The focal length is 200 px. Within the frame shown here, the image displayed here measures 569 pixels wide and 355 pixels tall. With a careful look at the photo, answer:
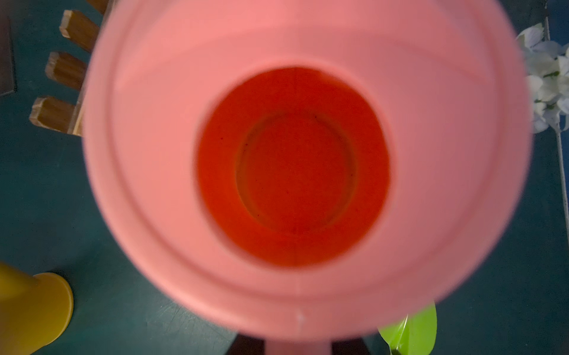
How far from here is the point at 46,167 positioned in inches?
13.01

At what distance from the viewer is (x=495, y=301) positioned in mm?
284

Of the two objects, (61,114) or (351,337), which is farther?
(61,114)

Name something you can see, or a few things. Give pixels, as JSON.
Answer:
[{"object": "small salmon-pink watering can", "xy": [295, 172]}]

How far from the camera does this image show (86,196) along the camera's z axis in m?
0.322

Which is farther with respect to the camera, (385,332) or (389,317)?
(385,332)

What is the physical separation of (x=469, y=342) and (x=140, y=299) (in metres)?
0.479

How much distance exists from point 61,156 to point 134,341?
0.990 feet

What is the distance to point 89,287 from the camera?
12.07 inches

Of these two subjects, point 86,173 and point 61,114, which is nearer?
point 61,114

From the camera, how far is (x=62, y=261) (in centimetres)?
31.3

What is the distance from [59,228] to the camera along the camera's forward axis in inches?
12.54

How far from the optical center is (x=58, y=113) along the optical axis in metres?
0.166

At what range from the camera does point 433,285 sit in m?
0.074

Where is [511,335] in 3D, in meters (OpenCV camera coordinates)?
(0.319, 0.217, 0.279)

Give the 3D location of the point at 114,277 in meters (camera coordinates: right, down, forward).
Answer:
(-0.260, 0.155, 0.307)

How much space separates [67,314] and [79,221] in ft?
0.415
